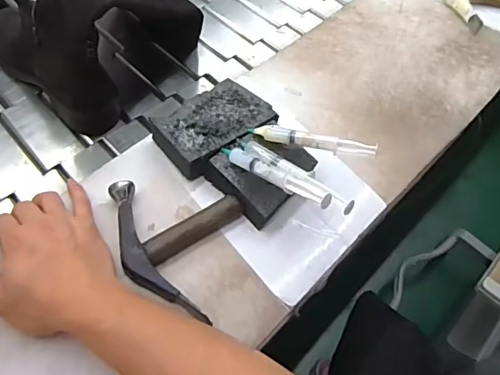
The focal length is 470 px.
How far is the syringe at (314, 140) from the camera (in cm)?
50.8
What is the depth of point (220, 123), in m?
0.542
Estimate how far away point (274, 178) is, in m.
0.463
